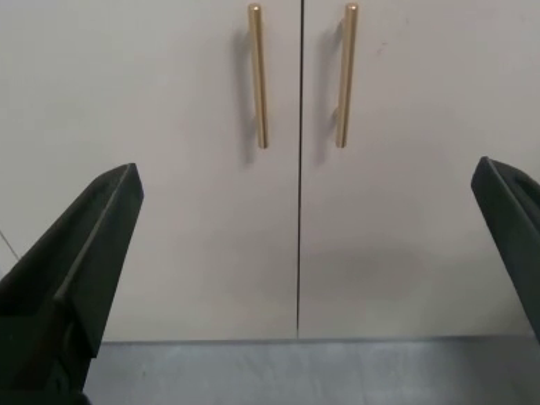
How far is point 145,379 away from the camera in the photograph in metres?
0.859

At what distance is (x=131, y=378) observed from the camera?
86.2 centimetres

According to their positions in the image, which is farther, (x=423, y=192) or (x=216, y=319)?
(x=216, y=319)

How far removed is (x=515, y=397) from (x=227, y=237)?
64.4 cm

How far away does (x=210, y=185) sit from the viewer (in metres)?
0.512

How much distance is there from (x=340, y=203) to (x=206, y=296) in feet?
0.882

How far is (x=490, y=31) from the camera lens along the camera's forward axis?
380 mm

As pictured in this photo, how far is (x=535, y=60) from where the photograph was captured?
15.79 inches

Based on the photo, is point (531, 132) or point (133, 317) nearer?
point (531, 132)

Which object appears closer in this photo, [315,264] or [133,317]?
[315,264]

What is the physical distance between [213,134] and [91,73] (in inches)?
4.97

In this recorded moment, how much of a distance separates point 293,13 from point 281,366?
0.690 meters

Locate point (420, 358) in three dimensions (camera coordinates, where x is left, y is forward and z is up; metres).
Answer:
(-0.293, 0.873, -0.304)

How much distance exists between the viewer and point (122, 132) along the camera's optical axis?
1.515ft

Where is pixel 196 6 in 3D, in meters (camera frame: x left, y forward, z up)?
(0.060, 0.367, 0.161)

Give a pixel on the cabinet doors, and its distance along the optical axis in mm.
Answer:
(299, 82), 417 mm

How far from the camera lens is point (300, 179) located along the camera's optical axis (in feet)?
1.668

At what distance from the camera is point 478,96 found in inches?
16.86
